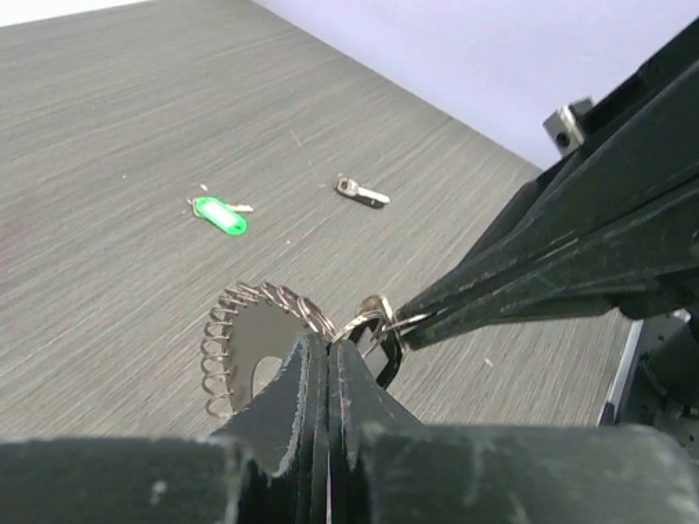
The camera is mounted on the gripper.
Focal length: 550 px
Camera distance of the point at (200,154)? 512 mm
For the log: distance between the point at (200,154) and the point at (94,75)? 154 mm
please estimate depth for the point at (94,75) 553 mm
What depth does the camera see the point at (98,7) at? 664 mm
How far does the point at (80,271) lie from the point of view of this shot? 378 mm
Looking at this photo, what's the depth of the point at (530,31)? 658 mm
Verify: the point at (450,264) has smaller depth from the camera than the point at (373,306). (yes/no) no
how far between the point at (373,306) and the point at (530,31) 611 mm
